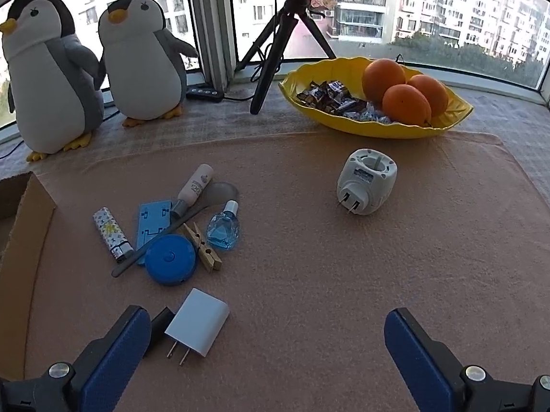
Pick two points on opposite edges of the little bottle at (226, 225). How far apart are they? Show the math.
Physical size ≈ 3.0 cm
Edges: (208, 225), (239, 225)
Apparent size = 239 - 208 = 31 px
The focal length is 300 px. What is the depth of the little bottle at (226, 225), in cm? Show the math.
Distance = focal length · physical size / apparent size = 300 · 3.0 / 31 = 29.0 cm
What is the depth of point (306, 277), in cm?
26.7
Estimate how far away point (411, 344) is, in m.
0.084
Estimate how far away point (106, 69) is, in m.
0.371
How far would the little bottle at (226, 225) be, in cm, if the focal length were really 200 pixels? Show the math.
Distance = focal length · physical size / apparent size = 200 · 3.0 / 31 = 19.4 cm
